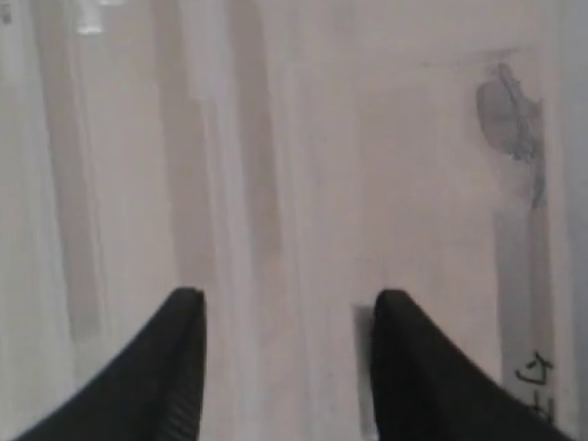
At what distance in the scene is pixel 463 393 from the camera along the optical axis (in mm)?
86

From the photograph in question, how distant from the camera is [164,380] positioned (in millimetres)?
88

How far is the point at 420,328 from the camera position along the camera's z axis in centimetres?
10.3

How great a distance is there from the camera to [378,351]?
11.5cm

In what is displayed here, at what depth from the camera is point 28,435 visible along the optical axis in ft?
0.242

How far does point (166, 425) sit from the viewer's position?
3.55 inches

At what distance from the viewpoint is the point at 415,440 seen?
0.093 meters
